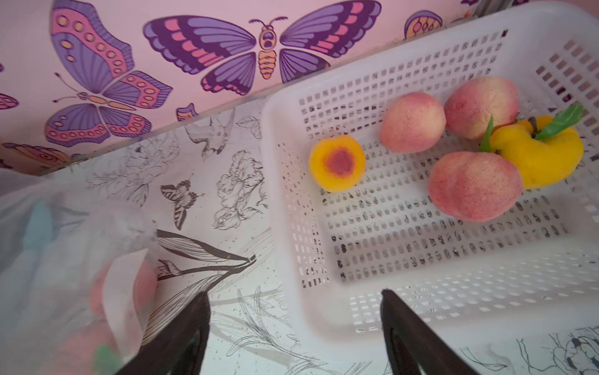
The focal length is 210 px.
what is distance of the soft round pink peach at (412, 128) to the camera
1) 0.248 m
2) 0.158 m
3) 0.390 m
1)
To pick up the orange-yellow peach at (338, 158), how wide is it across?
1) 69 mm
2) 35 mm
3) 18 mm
1)
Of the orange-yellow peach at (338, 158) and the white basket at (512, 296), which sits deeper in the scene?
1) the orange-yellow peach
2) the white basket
1)
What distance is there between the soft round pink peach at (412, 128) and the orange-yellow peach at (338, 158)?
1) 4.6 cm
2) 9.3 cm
2)
